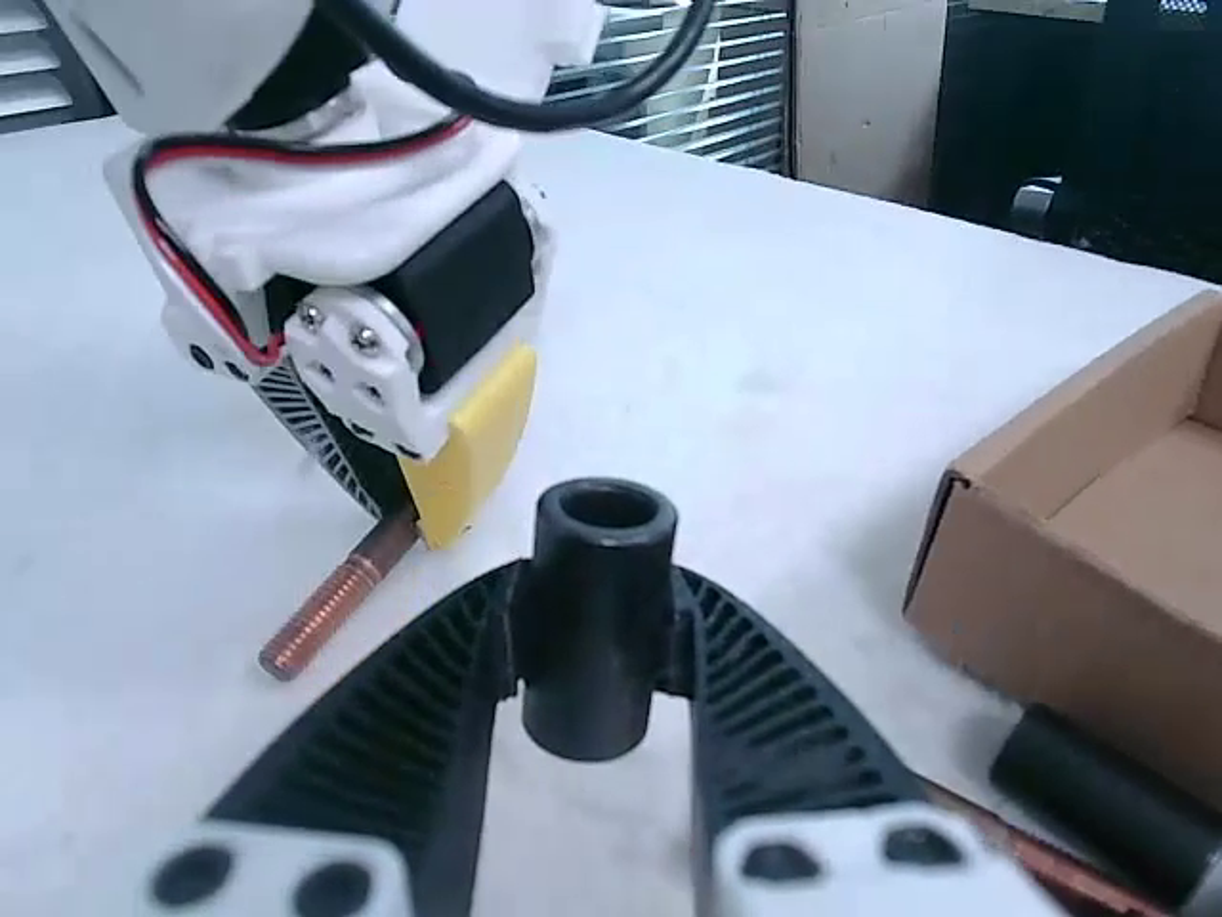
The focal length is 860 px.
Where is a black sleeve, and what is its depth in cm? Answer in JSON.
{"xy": [600, 614], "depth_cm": 11.7}
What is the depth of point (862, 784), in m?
0.09
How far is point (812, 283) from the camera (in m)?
0.39
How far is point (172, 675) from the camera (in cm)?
19.9
